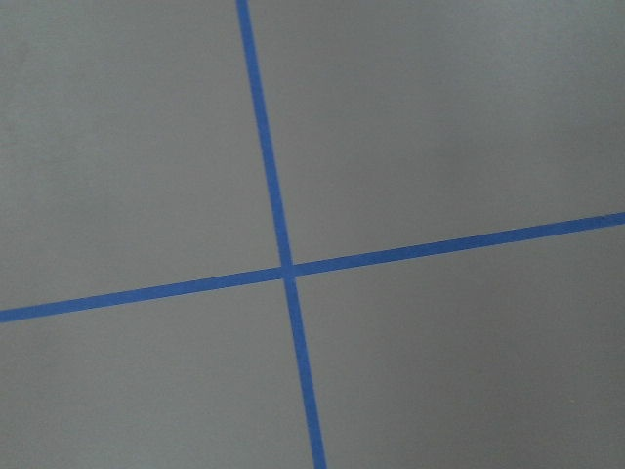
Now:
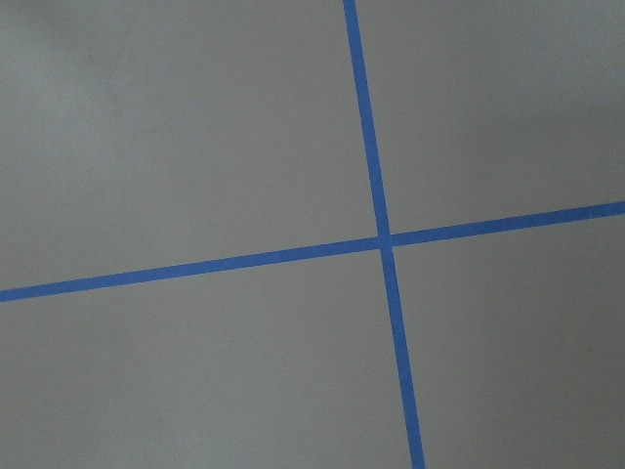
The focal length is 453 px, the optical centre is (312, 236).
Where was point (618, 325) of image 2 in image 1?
[502, 346]
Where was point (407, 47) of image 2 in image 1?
[308, 83]
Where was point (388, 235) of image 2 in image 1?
[290, 266]
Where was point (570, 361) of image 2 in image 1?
[461, 380]
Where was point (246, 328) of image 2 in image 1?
[150, 361]
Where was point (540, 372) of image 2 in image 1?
[434, 392]
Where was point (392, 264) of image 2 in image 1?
[295, 293]
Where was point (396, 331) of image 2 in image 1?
[300, 359]
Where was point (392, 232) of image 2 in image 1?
[294, 262]
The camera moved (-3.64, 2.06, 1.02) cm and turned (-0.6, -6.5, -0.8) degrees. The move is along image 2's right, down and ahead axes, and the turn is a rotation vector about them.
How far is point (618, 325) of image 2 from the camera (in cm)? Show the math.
Match in image 1: (502, 346)
Lens distortion: small
Corrected for the turn = (502, 346) rotated by (0.6, 6.5, 0.8) degrees = (563, 350)
Disparity in x = 563 − 618 = -55 px
Pixels from centre = 563 − 312 = 251 px
Depth = (focal length × move right − pixels from centre × move ahead) / disparity = (453 × (-3.64) − 251 × 1.02) / (-55) = (-1648.92 − 256.02) / (-55) = -1904.94 / (-55) = 34.6 cm
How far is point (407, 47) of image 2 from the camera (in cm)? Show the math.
Match in image 1: (308, 83)
Lens distortion: small
Corrected for the turn = (308, 83) rotated by (0.6, 6.5, 0.8) degrees = (362, 77)
Disparity in x = 362 − 407 = -45 px
Pixels from centre = 362 − 312 = 50 px
Depth = (focal length × move right − pixels from centre × move ahead) / disparity = (453 × (-3.64) − 50 × 1.02) / (-45) = (-1648.92 − 51) / (-45) = -1699.92 / (-45) = 37.8 cm
